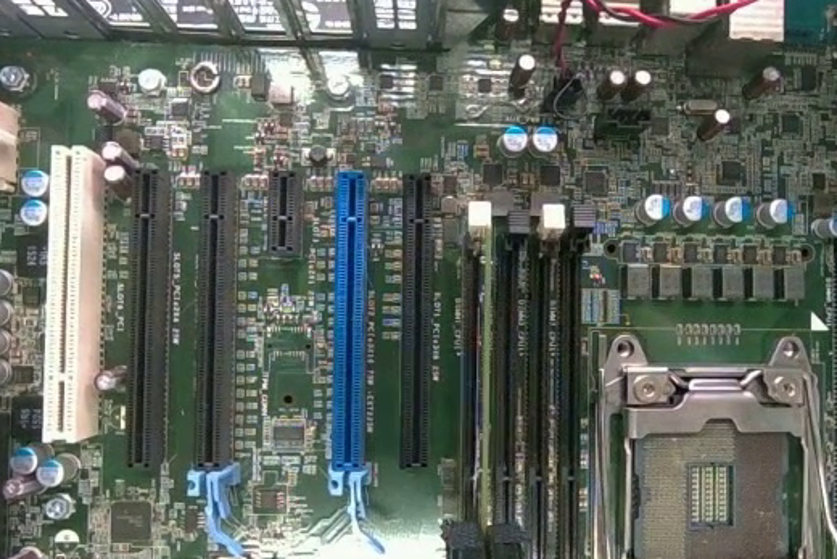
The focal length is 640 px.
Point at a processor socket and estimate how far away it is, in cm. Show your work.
Location: (712, 479)
Opposite edges: (591, 489), (826, 491)
Apparent span = √((826 − 591)² + (491 − 489)²) = 235 px
Physical span ≈ 7.8 cm
Distance = focal length × physical span ÷ apparent span = 640 × 7.8 ÷ 235 = 21.2 cm
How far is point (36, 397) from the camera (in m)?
0.19
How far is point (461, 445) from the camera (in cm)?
20.1
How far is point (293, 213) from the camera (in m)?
0.19
